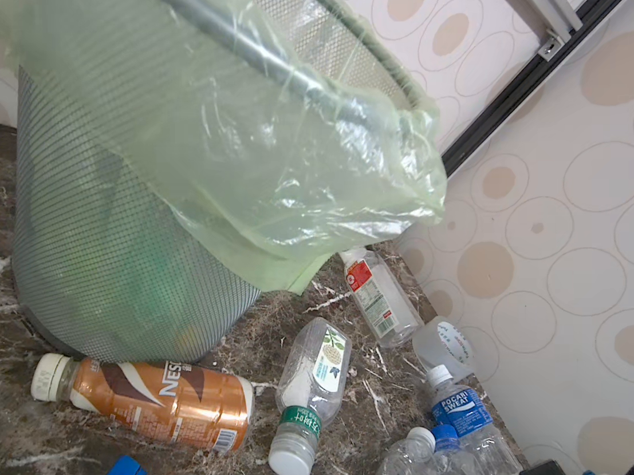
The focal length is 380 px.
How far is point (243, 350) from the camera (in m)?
0.434
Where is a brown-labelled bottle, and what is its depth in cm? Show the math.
Location: (186, 404)
Edge pixels: (34, 376), (250, 417)
Size in the image = sqrt((250 - 34)**2 + (417 - 376)**2) = 220 px
True size ~ 16.3 cm
Depth = focal length * true size / size in the image = 380 * 16.3 / 220 = 28.2 cm
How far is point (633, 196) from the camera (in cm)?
58.3
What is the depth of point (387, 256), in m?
0.768
